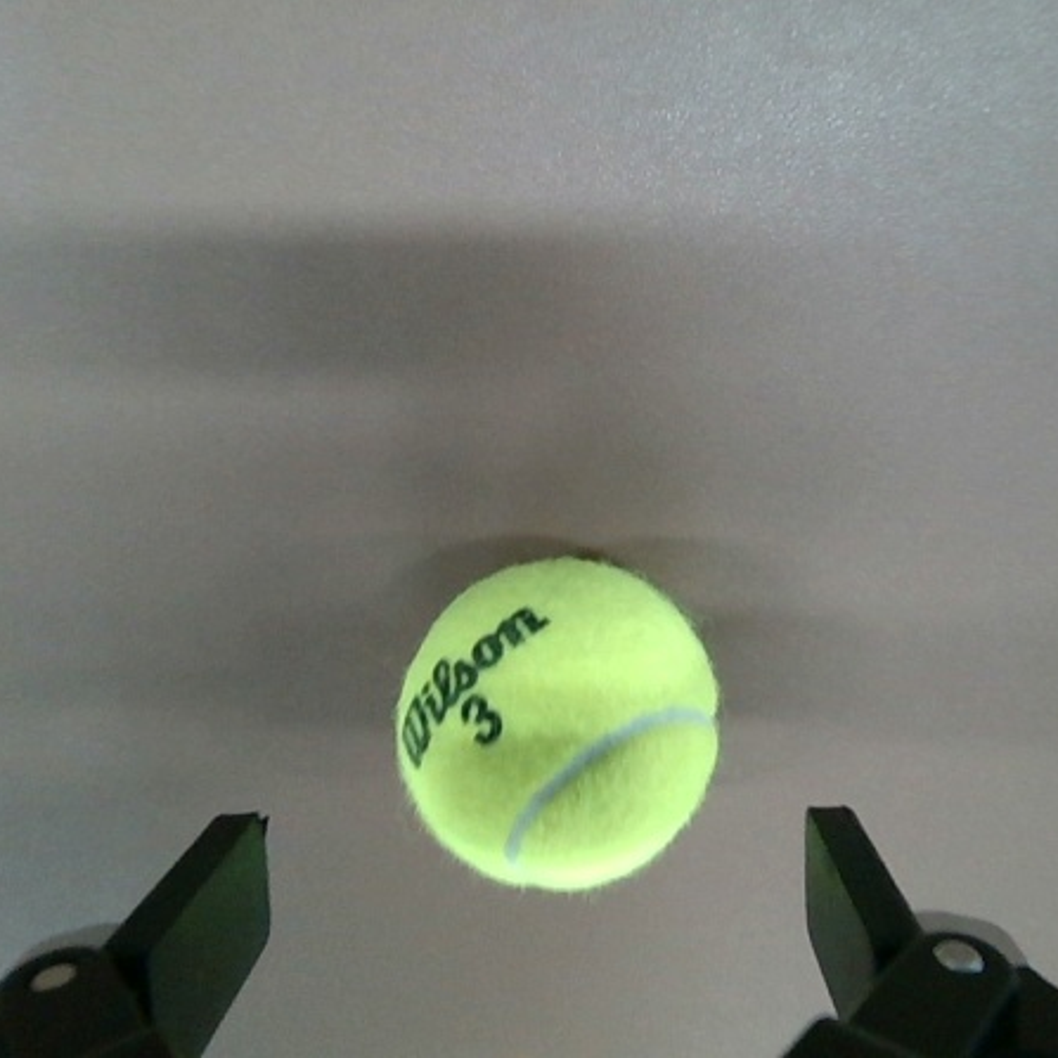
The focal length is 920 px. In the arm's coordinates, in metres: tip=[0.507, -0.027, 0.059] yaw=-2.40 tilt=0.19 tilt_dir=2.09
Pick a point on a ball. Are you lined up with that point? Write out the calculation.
Ball: at (562, 720)
Where the gripper would land: (539, 812)
Error right in the image ≈ 0.005 m
Error up in the image ≈ 0.017 m
Image right, in the arm's axes = (cos(yaw), sin(yaw)) = (cos(-2.40), sin(-2.40)) = (-0.737, -0.675)
Image up, in the arm's axes = (-sin(yaw), cos(yaw)) = (0.675, -0.737)
Move = error right * image right + error up * image up = 0.005 * (-0.737, -0.675) + 0.017 * (0.675, -0.737) = (0.008, -0.016) m
Target = tip + move = (0.507, -0.027) + (0.008, -0.016) = (0.515, -0.043) m
Length of the move = sqrt(0.008^2 + (-0.016)^2) = 0.018 m
Lined up (within 0.02 m)? 0.018 < 0.02, so yes
